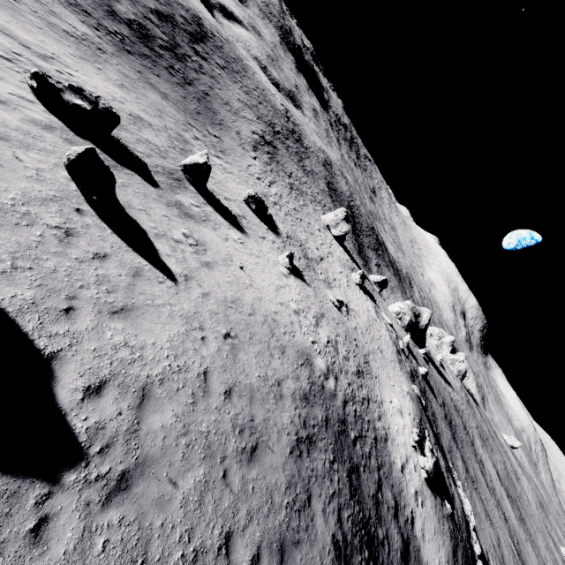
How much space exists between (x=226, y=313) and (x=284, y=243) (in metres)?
18.5

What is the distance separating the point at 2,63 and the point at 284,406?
1867cm

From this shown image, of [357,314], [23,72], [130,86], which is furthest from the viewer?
[357,314]

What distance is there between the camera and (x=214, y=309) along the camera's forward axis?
11.6 m

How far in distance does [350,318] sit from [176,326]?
77.0ft

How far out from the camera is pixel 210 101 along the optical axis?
38.3 meters

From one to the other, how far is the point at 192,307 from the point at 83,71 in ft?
62.1

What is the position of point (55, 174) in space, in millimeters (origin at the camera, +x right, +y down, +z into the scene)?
(-7689, -3658, 9555)

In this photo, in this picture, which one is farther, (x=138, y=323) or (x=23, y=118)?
(x=23, y=118)

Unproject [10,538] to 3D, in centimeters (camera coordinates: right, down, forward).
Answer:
(-404, 380, 419)

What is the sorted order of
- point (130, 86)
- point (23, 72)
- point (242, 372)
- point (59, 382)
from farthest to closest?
point (130, 86) → point (23, 72) → point (242, 372) → point (59, 382)

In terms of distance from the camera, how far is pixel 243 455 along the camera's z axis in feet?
27.9

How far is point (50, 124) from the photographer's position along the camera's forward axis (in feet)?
38.0

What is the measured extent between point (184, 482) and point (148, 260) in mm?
7029

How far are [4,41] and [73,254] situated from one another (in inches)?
550

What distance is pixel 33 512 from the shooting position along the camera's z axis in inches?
177

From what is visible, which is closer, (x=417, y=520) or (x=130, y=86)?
(x=417, y=520)

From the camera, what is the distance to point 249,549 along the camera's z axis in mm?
7086

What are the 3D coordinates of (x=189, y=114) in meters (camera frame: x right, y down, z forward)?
(-10.54, -19.03, 31.97)

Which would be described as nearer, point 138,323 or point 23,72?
point 138,323

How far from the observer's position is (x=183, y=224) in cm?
1474

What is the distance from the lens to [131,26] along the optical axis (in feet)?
96.0

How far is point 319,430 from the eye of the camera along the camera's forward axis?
12852 mm
